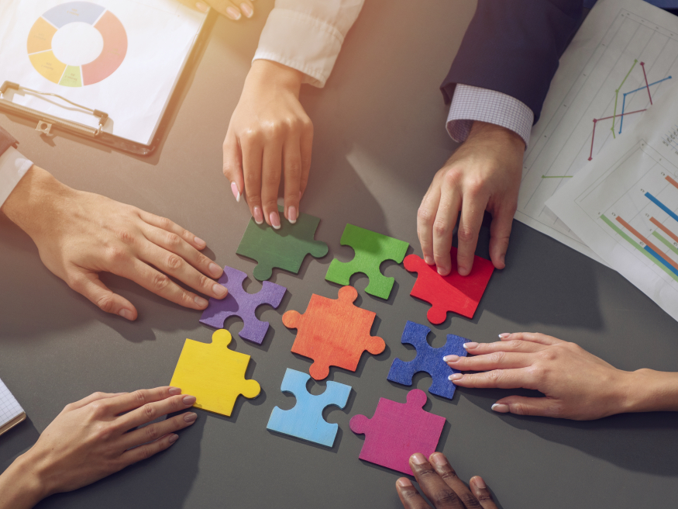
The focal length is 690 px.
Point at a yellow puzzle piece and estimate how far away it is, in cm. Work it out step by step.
Location: (214, 374)
Edge pixels: (183, 347), (252, 398)
Size in the image = √((252 - 183)² + (398 - 347)²) = 86 px
True size ≈ 8.5 cm
Distance = focal length · true size / size in the image = 690 · 8.5 / 86 = 68.2 cm
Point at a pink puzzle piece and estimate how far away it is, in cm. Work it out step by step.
Location: (399, 431)
Edge pixels: (358, 455), (444, 417)
Size in the image = √((444 - 358)² + (455 - 417)²) = 94 px
True size ≈ 9.1 cm
Distance = focal length · true size / size in the image = 690 · 9.1 / 94 = 66.8 cm
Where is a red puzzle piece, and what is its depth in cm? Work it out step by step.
Location: (333, 332)
Edge pixels: (281, 321), (383, 341)
Size in the image = √((383 - 281)² + (341 - 321)²) = 104 px
True size ≈ 10.3 cm
Distance = focal length · true size / size in the image = 690 · 10.3 / 104 = 68.3 cm
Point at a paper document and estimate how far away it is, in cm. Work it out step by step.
Location: (603, 96)
Edge pixels: (521, 219), (659, 10)
Size in the image = √((659 - 521)² + (219 - 10)²) = 250 px
True size ≈ 27.1 cm
Distance = focal length · true size / size in the image = 690 · 27.1 / 250 = 74.8 cm
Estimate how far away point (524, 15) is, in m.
0.724
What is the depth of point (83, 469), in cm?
65.1
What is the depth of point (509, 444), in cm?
67.6
